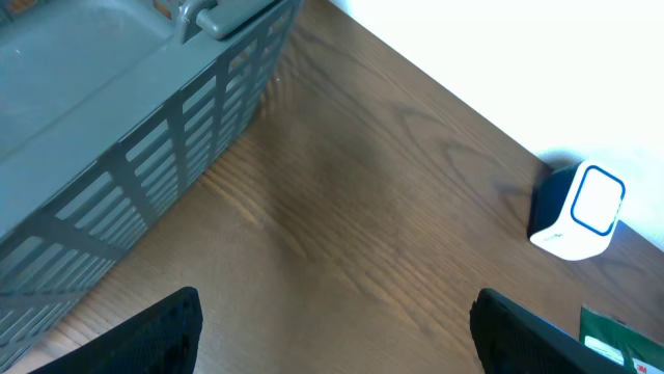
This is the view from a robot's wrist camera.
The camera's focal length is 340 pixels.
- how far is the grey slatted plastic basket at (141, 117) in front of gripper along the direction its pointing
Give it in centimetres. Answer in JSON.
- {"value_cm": 4}
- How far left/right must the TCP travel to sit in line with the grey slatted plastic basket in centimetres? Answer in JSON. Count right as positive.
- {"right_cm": -6}
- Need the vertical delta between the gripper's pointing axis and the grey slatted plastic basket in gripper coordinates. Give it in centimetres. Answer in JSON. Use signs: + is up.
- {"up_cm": 4}
